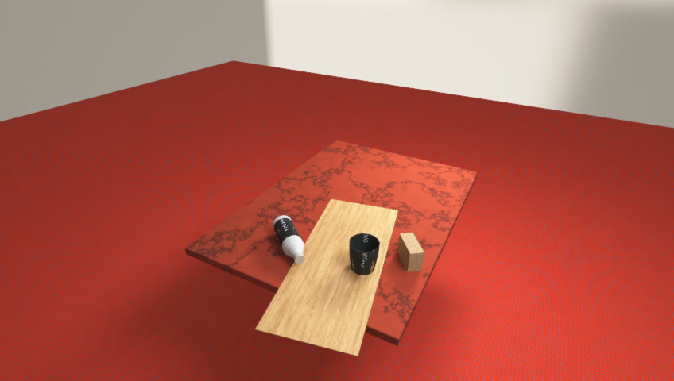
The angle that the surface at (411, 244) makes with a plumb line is 89 deg.
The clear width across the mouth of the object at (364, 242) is 8 cm.
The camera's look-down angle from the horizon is 30 deg.
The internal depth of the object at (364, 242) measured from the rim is 9 cm.
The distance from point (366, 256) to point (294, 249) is 22 cm.
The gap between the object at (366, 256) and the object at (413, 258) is 8 cm.
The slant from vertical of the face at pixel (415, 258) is 0 deg.
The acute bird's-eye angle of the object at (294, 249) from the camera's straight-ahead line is 23 deg.
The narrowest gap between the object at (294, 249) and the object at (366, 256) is 13 cm.
